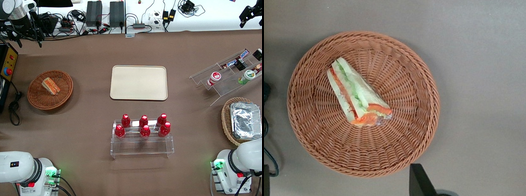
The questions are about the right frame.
1. I need the width of the basket seen at x=422, y=104. Give it in cm. Just the number.
29.4
